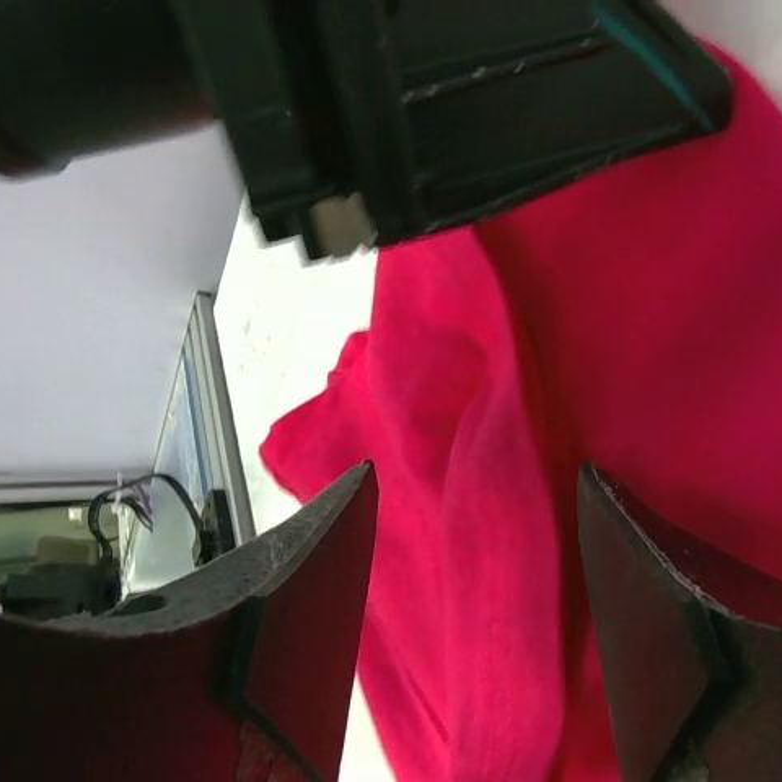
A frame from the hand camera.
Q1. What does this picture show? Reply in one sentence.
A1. A close-up from a gripper's camera shows its two dark jaws over a crumpled piece of bright pinkish-red fabric on a pale surface.

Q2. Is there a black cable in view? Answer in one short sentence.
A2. Yes, a black cable can be seen.

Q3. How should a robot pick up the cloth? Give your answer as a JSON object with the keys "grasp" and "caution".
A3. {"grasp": "Close the jaws on a raised fold and lift slowly.", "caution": "The cloth is soft and can slip or bunch up, so avoid dragging or snagging it."}

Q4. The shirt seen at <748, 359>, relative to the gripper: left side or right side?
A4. Right

